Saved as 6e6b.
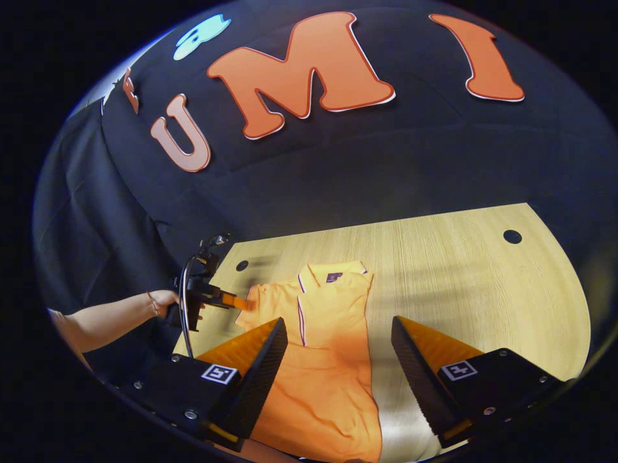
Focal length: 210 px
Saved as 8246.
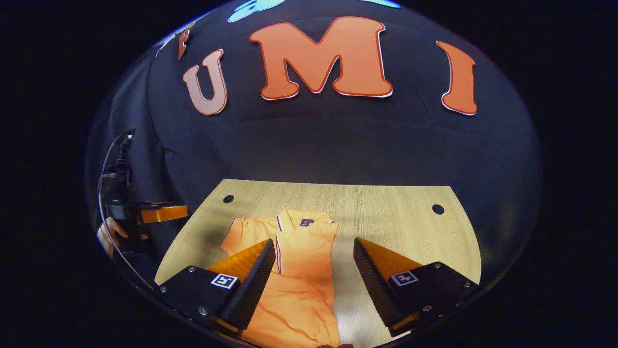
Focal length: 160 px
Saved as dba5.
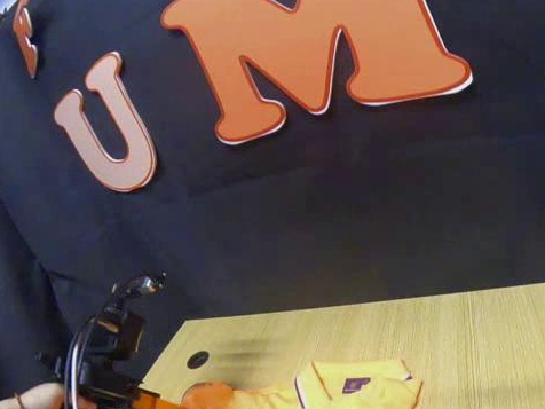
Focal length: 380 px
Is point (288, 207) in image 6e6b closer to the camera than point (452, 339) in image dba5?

No

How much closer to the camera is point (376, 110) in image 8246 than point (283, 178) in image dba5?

0.210 m

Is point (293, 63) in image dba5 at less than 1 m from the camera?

Yes

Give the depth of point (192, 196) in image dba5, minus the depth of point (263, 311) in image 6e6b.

0.168 m

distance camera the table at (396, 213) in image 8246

0.449 m

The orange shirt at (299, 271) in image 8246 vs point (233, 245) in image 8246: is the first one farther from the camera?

No

